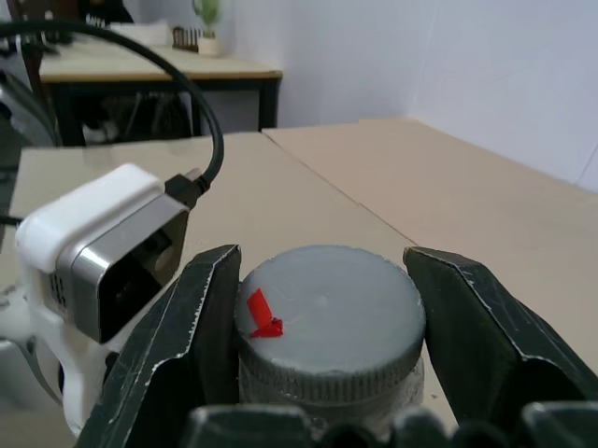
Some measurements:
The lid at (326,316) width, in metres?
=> Around 0.041 m
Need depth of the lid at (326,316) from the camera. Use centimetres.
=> Around 8.1 cm
